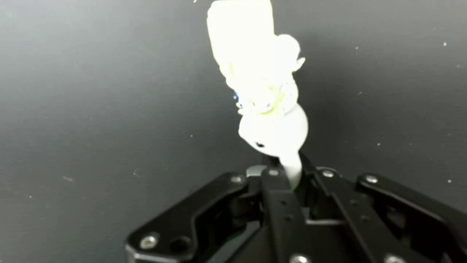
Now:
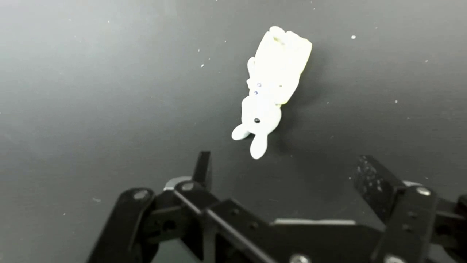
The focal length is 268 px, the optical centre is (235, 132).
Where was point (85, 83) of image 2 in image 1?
[43, 29]
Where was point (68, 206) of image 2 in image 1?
[33, 187]
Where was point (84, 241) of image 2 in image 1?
[56, 228]
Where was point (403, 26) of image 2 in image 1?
out of view
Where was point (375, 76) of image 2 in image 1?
[421, 10]
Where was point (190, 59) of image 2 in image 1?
out of view
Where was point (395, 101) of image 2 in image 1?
[444, 45]
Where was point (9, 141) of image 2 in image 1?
out of view
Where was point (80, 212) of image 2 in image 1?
[49, 193]
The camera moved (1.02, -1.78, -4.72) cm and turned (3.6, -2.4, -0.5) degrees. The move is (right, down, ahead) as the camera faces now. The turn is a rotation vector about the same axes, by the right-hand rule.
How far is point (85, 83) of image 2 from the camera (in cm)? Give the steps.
Same point in image 1: (43, 29)
Lens distortion: small
With the camera's turn undone = (43, 29) rotated by (-3.6, 2.4, 0.5) degrees = (64, 49)
Shift in y = 49 - 83 = -34 px
Pixels from centre = 49 - 132 = -83 px
Depth = (focal length · move down - pixels from centre · move ahead) / shift = (268 · (-1.78) - (-83) · (-4.72)) / (-34) = (-477.04 - 391.76) / (-34) = -868.8 / (-34) = 25.6 cm
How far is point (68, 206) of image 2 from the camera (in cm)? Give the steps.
Same point in image 1: (33, 187)
Lens distortion: small
With the camera's turn undone = (33, 187) rotated by (-3.6, 2.4, 0.5) degrees = (47, 201)
Shift in x = 47 - 68 = -21 px
Pixels from centre = 47 - 235 = -188 px
Depth = (focal length · move right - pixels from centre · move ahead) / shift = (268 · 1.02 - (-188) · (-4.72)) / (-21) = (273.36 - 887.36) / (-21) = -614 / (-21) = 29.2 cm
